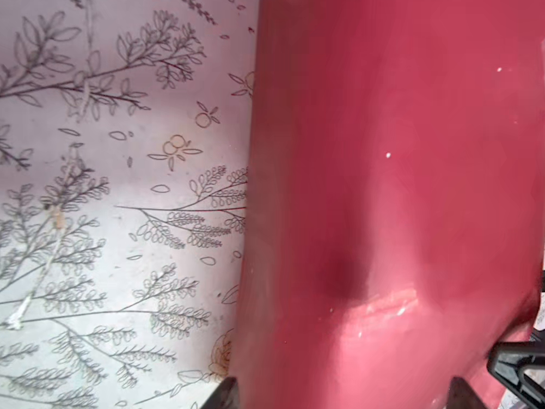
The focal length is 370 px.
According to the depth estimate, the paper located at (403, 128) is 10.5 cm from the camera.
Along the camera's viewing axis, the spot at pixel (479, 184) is 12.3 cm out.
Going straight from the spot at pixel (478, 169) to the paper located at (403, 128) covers 4.0 cm.
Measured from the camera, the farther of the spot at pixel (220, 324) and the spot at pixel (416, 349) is the spot at pixel (220, 324).
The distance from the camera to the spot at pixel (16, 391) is 15.5 cm.
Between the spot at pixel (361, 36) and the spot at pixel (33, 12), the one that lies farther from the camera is the spot at pixel (33, 12).
